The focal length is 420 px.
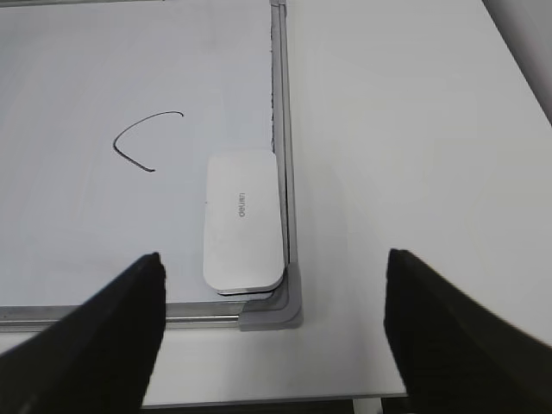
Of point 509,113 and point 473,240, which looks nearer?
point 473,240

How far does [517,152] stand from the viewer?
408mm

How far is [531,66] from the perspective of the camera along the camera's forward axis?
1.589 feet

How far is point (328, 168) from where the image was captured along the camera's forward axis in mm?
405

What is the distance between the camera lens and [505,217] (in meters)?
0.368

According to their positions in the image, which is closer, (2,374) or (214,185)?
(2,374)

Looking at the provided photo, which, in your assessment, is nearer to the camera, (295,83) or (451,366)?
(451,366)

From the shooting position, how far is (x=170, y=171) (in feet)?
1.320

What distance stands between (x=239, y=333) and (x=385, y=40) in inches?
15.01

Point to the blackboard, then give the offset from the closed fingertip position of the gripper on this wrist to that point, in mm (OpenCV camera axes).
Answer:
[69, 223], offset (-181, 3, 252)

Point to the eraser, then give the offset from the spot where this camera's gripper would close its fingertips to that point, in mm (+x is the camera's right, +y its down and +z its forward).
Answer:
[243, 221], offset (-26, -1, 220)

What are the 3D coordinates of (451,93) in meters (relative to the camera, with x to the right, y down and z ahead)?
(0.186, -0.104, 0.456)

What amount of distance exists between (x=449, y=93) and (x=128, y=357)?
0.445 metres

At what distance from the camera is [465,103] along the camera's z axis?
0.447 m

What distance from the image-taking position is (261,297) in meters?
0.321

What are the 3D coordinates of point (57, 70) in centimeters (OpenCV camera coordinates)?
(-25.4, -13.9, 49.2)

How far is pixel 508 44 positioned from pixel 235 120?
1.159 feet

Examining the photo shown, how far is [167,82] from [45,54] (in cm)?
16.4

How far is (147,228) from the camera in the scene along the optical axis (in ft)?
1.207
